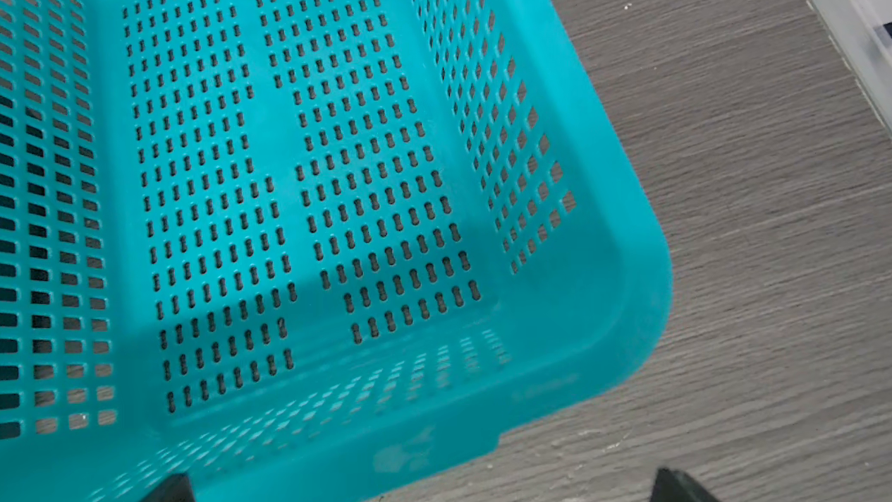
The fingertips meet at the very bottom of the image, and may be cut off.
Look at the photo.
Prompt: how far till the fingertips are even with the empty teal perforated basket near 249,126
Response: 0.211 m

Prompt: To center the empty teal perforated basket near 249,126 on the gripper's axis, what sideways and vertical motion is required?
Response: 0.112 m left, then 0.010 m up

